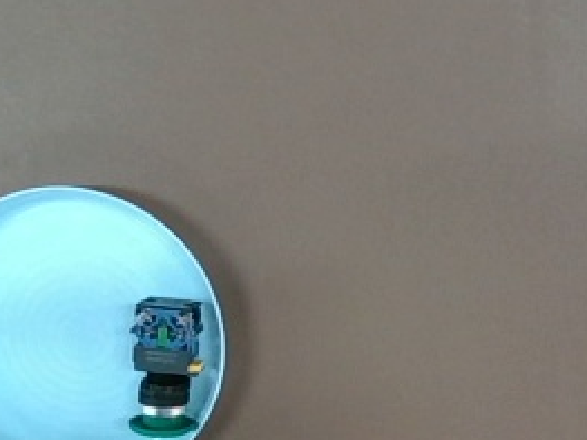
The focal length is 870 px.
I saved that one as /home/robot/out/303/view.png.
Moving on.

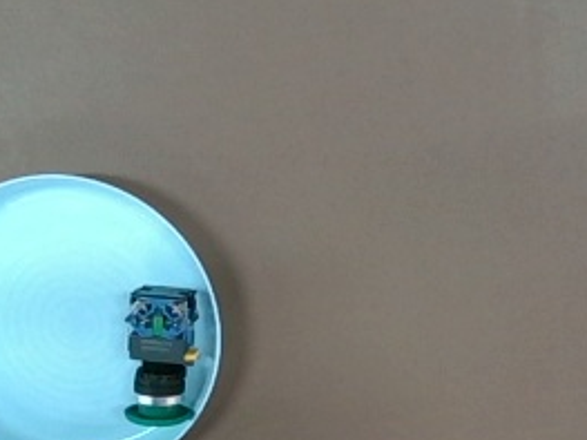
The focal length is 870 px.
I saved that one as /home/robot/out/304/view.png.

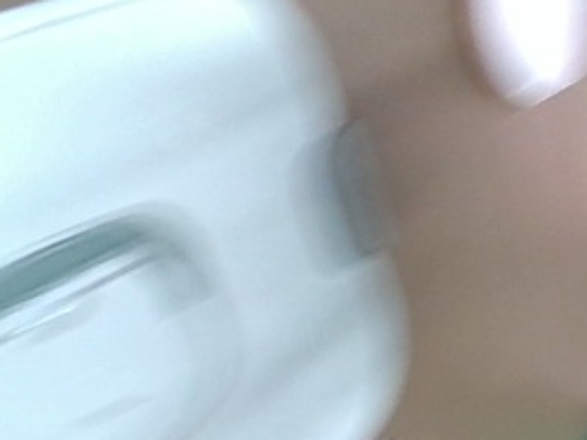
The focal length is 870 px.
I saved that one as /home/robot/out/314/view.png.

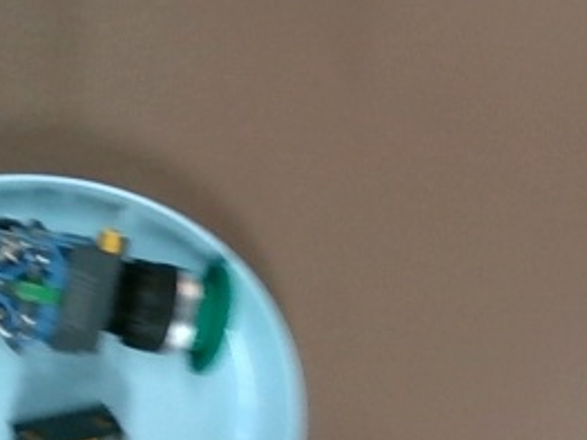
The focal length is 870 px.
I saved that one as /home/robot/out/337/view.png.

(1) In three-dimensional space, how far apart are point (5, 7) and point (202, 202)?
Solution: roughly 8.6 cm
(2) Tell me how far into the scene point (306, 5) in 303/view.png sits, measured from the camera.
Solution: roughly 50.3 cm
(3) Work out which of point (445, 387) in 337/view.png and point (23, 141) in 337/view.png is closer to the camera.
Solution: point (23, 141) in 337/view.png
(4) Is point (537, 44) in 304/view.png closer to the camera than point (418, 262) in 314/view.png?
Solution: yep
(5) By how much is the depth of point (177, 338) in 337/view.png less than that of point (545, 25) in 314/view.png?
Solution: 55.6 cm
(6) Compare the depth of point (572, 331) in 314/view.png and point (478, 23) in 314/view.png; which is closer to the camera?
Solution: point (478, 23) in 314/view.png
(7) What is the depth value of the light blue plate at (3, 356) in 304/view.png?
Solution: roughly 55.1 cm
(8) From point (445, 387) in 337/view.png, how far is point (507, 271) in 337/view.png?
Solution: roughly 5.7 cm
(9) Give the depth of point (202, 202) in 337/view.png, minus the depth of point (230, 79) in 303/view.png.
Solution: -20.5 cm
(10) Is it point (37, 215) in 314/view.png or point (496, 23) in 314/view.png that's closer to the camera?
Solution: point (37, 215) in 314/view.png
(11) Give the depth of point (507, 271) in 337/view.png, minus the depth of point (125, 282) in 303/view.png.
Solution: -16.8 cm
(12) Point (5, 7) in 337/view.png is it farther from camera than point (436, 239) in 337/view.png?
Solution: nope
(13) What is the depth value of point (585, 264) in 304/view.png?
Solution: roughly 49.3 cm
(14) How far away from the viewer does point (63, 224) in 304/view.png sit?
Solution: roughly 53.3 cm
